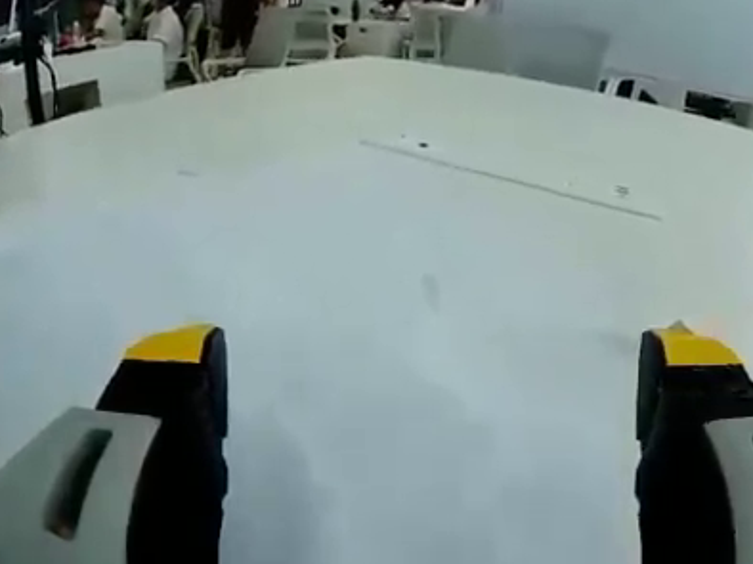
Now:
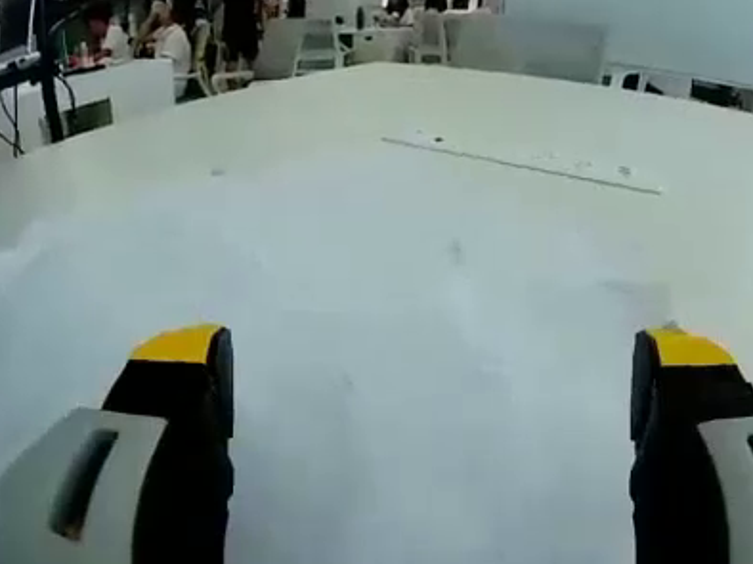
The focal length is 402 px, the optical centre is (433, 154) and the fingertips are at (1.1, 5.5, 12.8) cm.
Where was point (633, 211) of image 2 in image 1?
[628, 236]
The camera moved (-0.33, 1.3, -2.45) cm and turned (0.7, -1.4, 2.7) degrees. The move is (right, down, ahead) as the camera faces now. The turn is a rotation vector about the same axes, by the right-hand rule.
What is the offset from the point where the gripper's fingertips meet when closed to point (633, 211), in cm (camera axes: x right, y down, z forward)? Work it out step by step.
In image 1: (628, 236)
Lens distortion: too large to triangulate
Estimated depth ≈ 29.5 cm
Right of the camera ≈ 16.2 cm
Down from the camera ≈ 4.6 cm
Offset = (right, down, depth) − fingertips = (16.2, 4.6, 29.5) − (1.1, 5.5, 12.8) = (15.1, -0.9, 16.7) cm
If I closed now, would that point be between the fingertips? no
